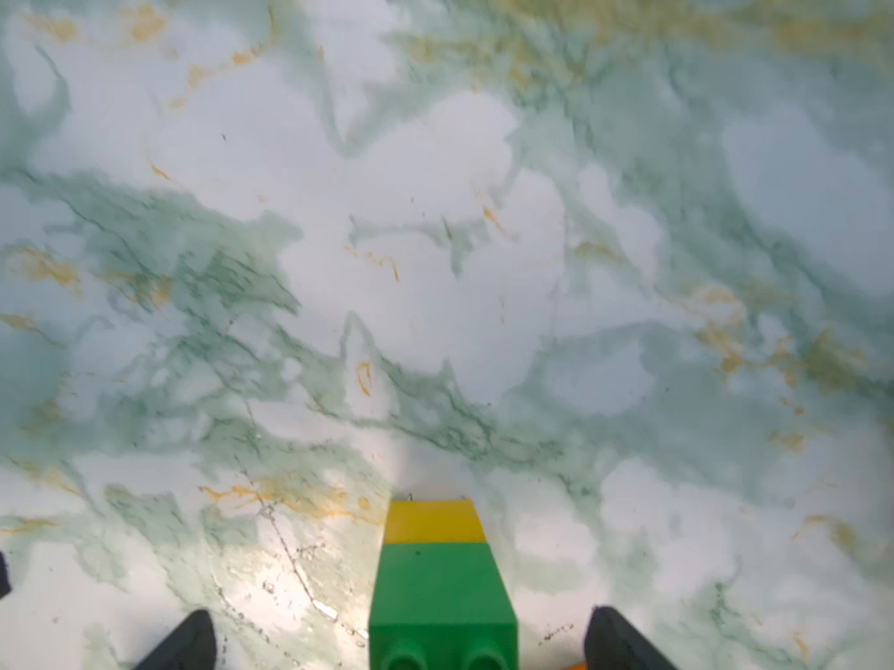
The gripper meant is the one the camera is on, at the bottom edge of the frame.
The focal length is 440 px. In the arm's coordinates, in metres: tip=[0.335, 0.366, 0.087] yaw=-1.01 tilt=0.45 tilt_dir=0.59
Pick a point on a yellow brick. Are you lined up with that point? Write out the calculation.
Yellow brick: pixel (419, 521)
Spot straight below the gripper: (392, 634)
Offset right in the image ≈ 0.008 m
Offset up in the image ≈ 0.008 m
Image right, in the arm's axes = (cos(yaw), sin(yaw)) = (cos(-1.01), sin(-1.01)) = (0.532, -0.847)
Image up, in the arm's axes = (-sin(yaw), cos(yaw)) = (0.847, 0.532)
Move = offset right × image right + offset up × image up = 0.008 × (0.532, -0.847) + 0.008 × (0.847, 0.532) = (0.011, -0.003) m
Target = tip + move = (0.335, 0.366) + (0.011, -0.003) = (0.346, 0.363) m
Length of the move = √(0.011² + (-0.003)²) = 0.011 m
Lined up (within 0.02 m)? 0.011 < 0.02, so yes
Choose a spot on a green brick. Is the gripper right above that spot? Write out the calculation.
Green brick: pixel (441, 612)
Spot straight below the gripper: (392, 634)
Offset right in the image ≈ 0.010 m
Offset up in the image ≈ 0.005 m
Image right, in the arm's axes = (cos(yaw), sin(yaw)) = (cos(-1.01), sin(-1.01)) = (0.532, -0.847)
Image up, in the arm's axes = (-sin(yaw), cos(yaw)) = (0.847, 0.532)
Move = offset right × image right + offset up × image up = 0.010 × (0.532, -0.847) + 0.005 × (0.847, 0.532) = (0.010, -0.006) m
Target = tip + move = (0.335, 0.366) + (0.010, -0.006) = (0.345, 0.360) m
Length of the move = √(0.010² + (-0.006)²) = 0.012 m
Lined up (within 0.02 m)? 0.012 < 0.02, so yes
